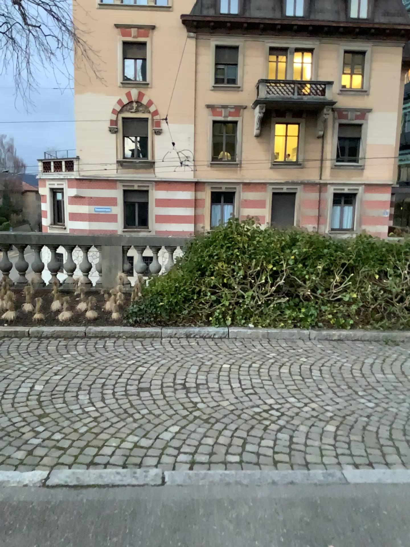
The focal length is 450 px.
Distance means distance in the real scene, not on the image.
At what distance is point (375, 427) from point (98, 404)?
87.5 inches

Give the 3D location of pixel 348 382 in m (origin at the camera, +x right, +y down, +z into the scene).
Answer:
(1.38, 1.10, 4.32)

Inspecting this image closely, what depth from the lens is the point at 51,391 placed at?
3.95 metres

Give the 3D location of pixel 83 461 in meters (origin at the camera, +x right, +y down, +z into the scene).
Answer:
(-0.77, 1.24, 2.88)

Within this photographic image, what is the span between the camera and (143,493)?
8.03 feet

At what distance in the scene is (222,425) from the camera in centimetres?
345

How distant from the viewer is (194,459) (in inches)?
115

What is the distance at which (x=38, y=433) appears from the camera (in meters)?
3.22

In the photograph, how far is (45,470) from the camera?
8.89 feet

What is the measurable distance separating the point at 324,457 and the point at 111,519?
150 centimetres

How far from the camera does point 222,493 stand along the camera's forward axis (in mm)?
2479

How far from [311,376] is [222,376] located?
0.89 meters

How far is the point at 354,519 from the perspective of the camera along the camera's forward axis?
7.56 feet

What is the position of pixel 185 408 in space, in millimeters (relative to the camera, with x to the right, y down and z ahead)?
(-152, 1161, 3730)

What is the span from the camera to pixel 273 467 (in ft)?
9.25
